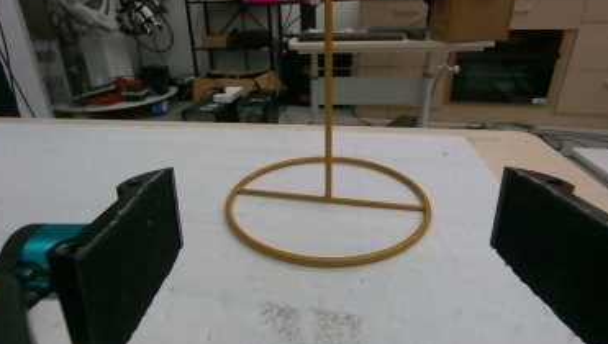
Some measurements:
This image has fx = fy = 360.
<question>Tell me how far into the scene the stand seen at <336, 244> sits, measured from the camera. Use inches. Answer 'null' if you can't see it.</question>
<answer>9.2 inches</answer>
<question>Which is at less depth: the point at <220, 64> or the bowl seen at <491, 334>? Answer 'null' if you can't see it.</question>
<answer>null</answer>
